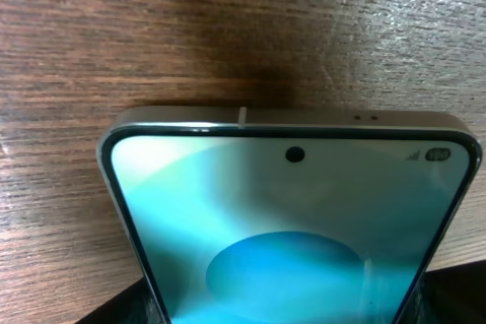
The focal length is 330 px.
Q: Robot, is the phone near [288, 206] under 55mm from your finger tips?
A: Yes
